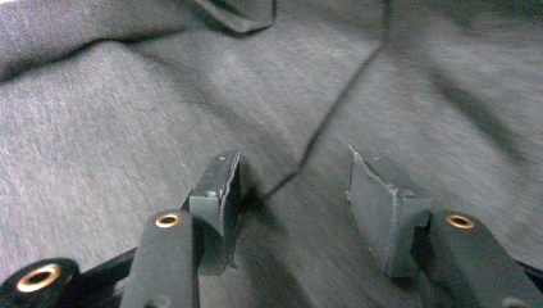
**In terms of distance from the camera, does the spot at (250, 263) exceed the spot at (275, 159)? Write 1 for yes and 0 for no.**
0

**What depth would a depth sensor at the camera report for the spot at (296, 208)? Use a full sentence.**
In camera coordinates, the spot at (296, 208) has a depth of 0.11 m.

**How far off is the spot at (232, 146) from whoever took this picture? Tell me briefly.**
The spot at (232, 146) sits 0.13 m from the camera.

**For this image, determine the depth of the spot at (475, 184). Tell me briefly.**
The depth at the spot at (475, 184) is 0.13 m.

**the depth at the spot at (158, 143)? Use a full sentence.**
Seen from the camera, the spot at (158, 143) lies at a depth of 0.13 m.

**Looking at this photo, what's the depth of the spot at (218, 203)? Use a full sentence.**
The camera sees the spot at (218, 203) at a depth of 0.07 m.

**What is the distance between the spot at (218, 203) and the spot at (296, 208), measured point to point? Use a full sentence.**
In the real scene, the spot at (218, 203) and the spot at (296, 208) are separated by 0.04 m, point to point.

